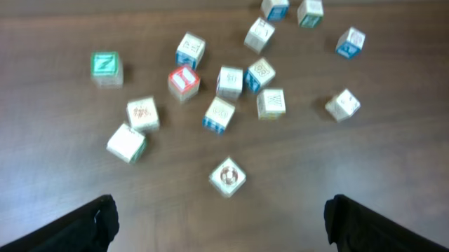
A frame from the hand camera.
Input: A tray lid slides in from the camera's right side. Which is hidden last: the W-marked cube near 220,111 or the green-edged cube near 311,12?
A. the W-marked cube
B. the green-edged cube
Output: A
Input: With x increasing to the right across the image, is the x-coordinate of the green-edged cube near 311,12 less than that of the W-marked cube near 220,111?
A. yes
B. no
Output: B
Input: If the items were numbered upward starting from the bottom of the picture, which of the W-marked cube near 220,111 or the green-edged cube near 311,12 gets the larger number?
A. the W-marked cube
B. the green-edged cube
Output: B
